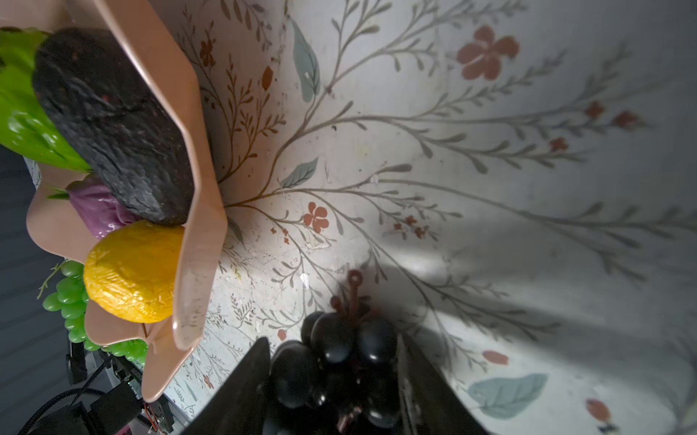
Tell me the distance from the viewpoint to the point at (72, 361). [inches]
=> 20.0
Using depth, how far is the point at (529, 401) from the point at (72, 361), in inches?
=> 30.8
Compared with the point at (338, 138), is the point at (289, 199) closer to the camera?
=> No.
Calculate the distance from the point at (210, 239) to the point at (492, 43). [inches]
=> 4.7
